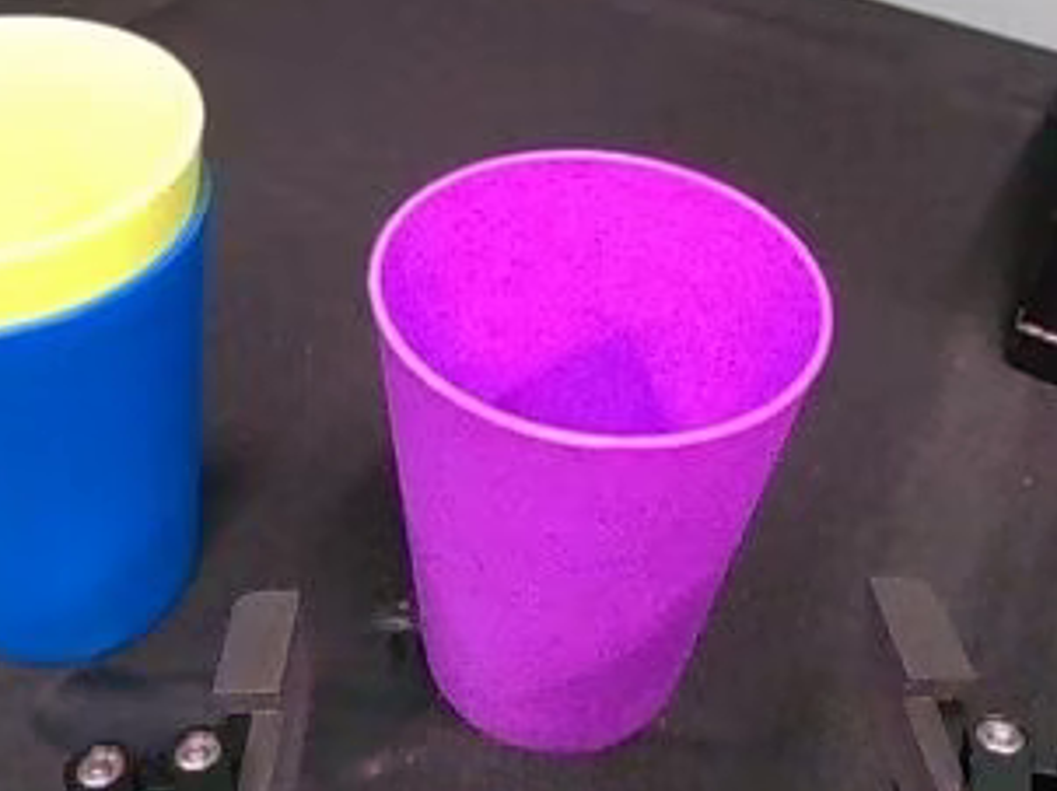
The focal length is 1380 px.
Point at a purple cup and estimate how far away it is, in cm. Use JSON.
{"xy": [603, 323], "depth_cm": 23.1}
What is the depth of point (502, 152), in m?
0.362
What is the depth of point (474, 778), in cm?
21.9
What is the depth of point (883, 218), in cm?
34.5
